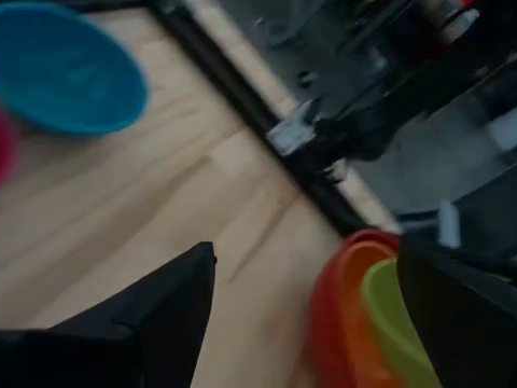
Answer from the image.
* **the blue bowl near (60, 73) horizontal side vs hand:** Left.
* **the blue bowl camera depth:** 37.1 centimeters.
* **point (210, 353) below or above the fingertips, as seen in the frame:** Below.
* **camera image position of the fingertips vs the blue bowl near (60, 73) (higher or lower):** Lower.
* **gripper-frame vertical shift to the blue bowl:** Up 5.3 centimeters.
